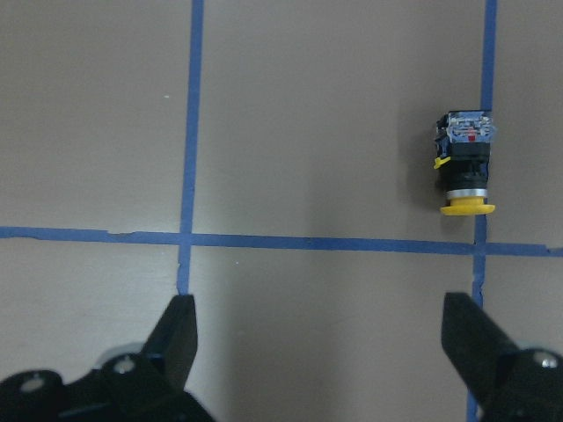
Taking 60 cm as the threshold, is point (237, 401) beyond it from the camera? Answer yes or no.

No.

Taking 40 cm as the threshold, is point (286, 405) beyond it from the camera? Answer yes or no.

No.

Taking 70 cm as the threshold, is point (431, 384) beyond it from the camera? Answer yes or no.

No.

